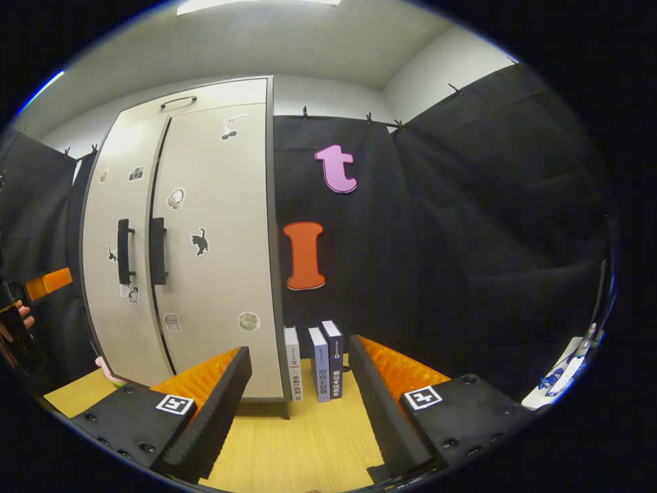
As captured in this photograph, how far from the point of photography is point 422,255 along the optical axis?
1.00 metres

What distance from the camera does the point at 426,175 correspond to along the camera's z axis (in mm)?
987

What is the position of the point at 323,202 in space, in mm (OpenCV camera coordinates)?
(-19, -221, 944)

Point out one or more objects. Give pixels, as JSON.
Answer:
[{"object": "yellow wooden counter", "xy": [292, 452]}]

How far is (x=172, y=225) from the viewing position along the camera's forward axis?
345 millimetres

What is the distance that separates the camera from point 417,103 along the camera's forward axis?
1.44 m

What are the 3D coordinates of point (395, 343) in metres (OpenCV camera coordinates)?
(0.358, 0.541, 0.960)

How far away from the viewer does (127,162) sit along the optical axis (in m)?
0.33

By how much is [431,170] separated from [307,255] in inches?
30.88

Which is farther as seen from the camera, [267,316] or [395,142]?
[395,142]

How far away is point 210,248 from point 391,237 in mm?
831

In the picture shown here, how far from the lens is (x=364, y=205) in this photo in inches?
39.21

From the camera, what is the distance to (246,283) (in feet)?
1.23

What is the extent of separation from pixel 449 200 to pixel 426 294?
51.0 cm

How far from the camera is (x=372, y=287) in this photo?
3.140ft

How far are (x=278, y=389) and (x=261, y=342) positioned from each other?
15.0cm

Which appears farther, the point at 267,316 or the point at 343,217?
the point at 343,217

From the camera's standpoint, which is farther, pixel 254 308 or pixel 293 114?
pixel 293 114
